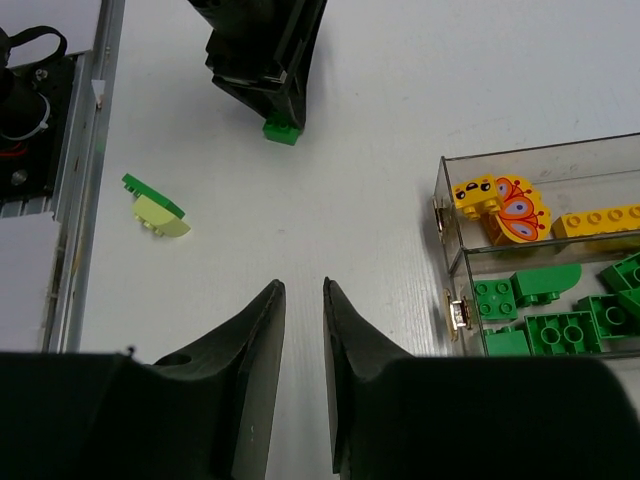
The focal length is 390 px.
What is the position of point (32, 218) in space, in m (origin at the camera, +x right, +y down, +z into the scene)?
(-0.318, -0.030, 0.427)

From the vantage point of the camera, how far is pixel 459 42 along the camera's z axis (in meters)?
0.424

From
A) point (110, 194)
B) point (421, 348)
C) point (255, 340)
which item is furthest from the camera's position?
point (110, 194)

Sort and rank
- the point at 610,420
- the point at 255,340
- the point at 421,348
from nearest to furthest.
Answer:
the point at 610,420 → the point at 255,340 → the point at 421,348

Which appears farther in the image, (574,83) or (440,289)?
(574,83)

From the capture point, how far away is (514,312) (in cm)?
30.0

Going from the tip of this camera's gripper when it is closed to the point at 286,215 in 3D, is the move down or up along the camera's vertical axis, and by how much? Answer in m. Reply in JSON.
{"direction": "up", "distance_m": 0.046}

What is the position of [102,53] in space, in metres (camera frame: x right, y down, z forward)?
(-0.288, -0.255, 0.512)

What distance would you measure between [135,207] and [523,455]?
40.3cm

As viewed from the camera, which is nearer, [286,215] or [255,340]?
[255,340]

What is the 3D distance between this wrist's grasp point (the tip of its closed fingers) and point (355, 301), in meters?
0.202

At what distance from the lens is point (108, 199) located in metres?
0.426

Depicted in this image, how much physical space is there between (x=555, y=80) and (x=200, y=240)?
15.37 inches

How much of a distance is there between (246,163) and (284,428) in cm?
25.9

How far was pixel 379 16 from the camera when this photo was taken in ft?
1.496

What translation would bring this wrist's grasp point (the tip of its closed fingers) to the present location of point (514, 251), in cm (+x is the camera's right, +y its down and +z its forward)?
(14.8, -1.2, 13.5)

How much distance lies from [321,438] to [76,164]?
0.404m

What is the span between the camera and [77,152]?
459 mm

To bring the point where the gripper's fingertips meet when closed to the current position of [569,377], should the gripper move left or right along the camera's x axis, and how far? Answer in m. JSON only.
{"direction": "right", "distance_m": 0.027}

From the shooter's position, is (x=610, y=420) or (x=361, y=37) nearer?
(x=610, y=420)

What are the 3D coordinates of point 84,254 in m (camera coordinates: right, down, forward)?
(-0.250, 0.009, 0.411)

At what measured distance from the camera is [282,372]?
0.333m

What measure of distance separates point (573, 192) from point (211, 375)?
379 millimetres

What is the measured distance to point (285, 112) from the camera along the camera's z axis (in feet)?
1.191

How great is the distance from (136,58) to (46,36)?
0.153m

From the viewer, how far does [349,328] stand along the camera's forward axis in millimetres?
98

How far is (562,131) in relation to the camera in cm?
36.9
